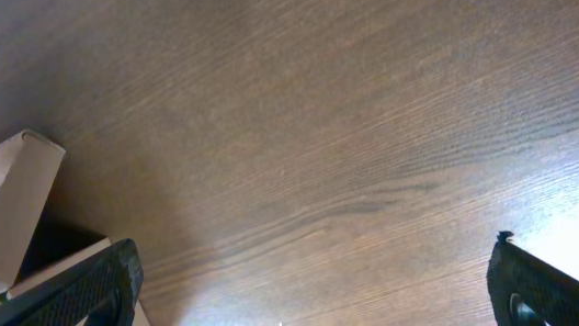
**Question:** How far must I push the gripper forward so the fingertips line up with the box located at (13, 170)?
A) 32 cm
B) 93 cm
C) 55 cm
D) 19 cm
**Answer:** D)

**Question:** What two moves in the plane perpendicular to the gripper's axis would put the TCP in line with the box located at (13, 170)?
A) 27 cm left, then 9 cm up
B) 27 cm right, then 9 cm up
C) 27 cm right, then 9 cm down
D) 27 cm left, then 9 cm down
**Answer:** D)

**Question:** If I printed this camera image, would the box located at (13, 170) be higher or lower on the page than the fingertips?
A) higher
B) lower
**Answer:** A)

